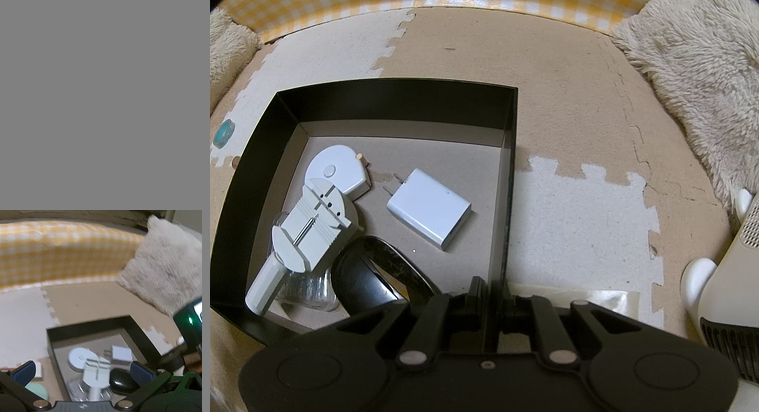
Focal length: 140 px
From the camera, how far is the pale green disc at (x=39, y=390) (inches)?

8.1 inches.

Could you check which is nearer to the camera, pixel (x=154, y=261) or the box at (x=139, y=334)?

The box at (x=139, y=334).

If I'm looking through this camera, how far away is pixel (x=119, y=215) (inches)?

60.1 inches.

